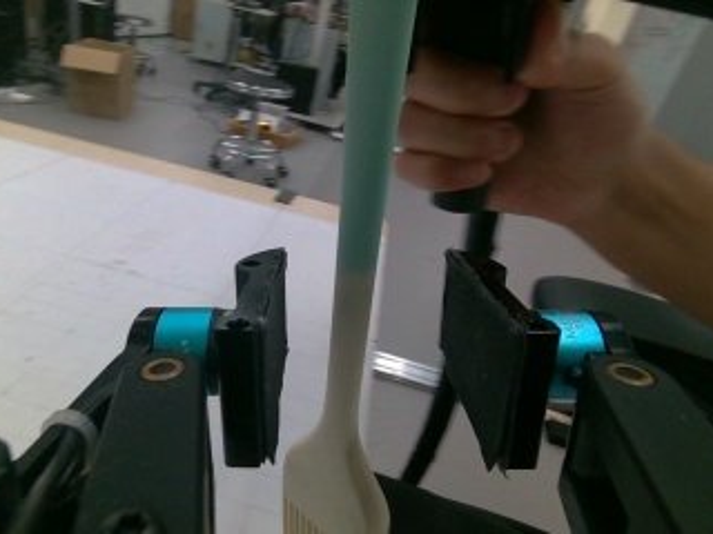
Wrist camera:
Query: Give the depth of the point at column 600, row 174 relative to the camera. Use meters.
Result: 0.211 m
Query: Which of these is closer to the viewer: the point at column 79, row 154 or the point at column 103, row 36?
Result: the point at column 79, row 154
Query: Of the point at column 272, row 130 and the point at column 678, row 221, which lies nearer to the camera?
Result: the point at column 678, row 221
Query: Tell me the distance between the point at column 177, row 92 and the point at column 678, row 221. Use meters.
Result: 3.754 m
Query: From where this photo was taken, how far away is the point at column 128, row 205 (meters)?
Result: 0.452 m
